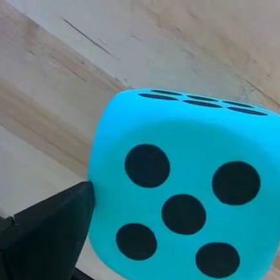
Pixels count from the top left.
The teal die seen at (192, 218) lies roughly 0.01 m from the fingertips.
